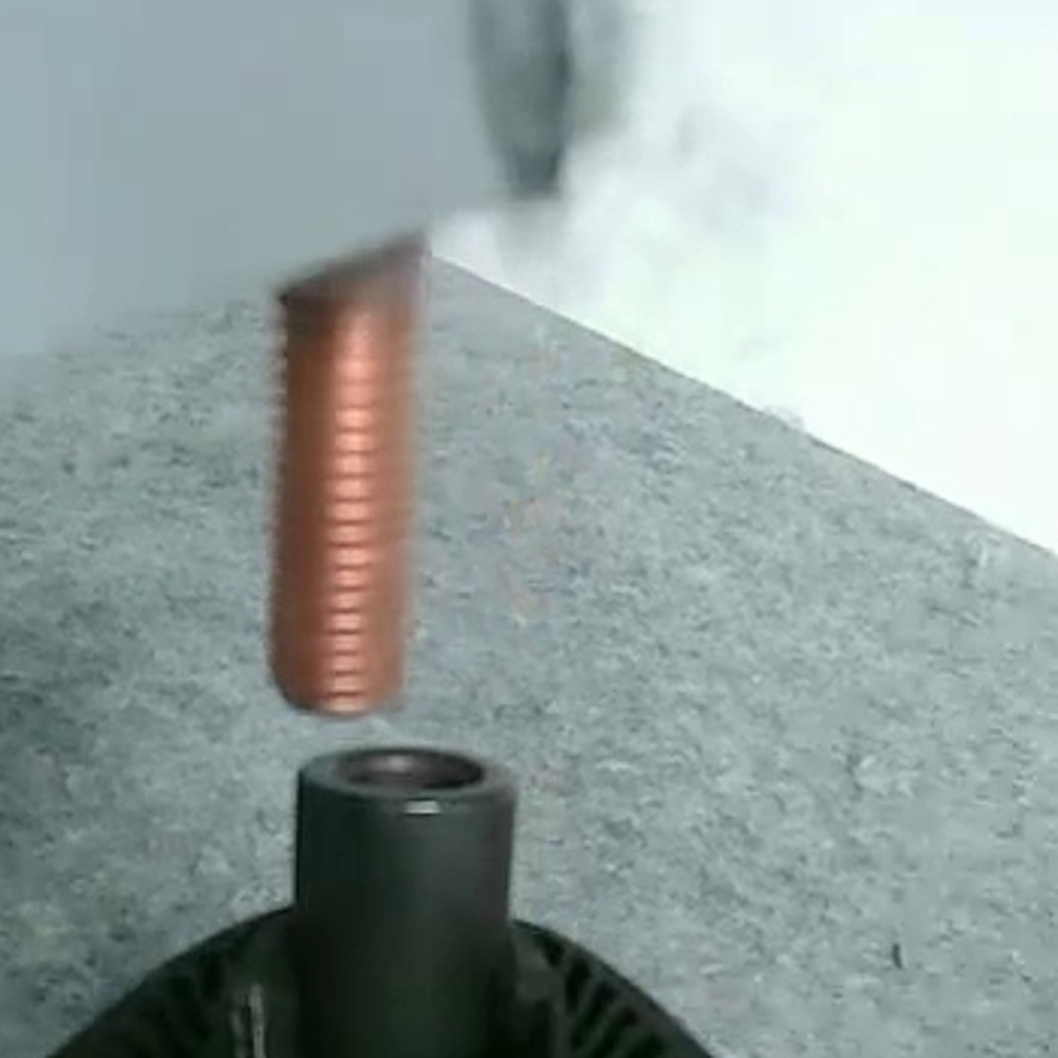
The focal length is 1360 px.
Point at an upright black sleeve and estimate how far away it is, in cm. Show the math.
Pixel: (406, 935)
Endpoints: (292, 971), (518, 981)
Span in the image = √((518 - 292)² + (981 - 971)²) = 226 px
True span ≈ 2.0 cm
Distance from the camera = focal length · true span / span in the image = 1360 · 2.0 / 226 = 12.0 cm
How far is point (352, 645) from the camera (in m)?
0.084
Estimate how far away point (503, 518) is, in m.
0.391
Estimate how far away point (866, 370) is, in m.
0.456
